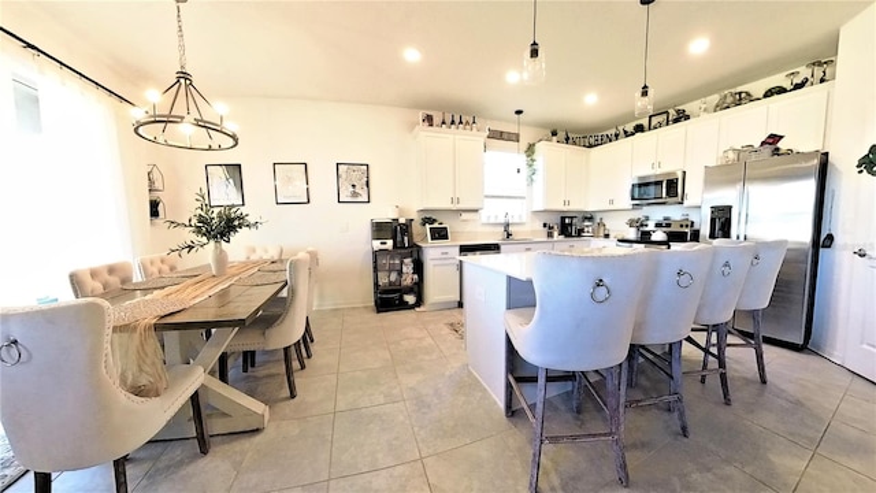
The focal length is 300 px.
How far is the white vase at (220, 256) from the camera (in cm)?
230.0
